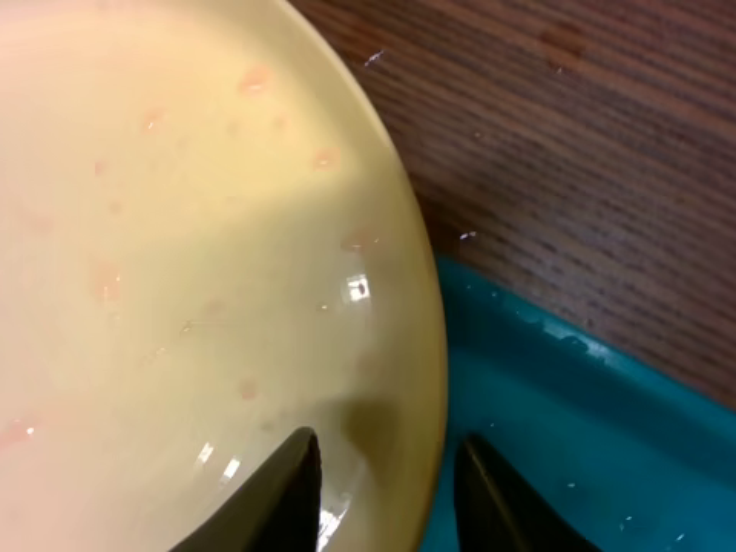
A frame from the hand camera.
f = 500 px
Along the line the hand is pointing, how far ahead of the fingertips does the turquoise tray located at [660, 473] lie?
12 mm

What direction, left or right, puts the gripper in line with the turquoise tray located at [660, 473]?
right

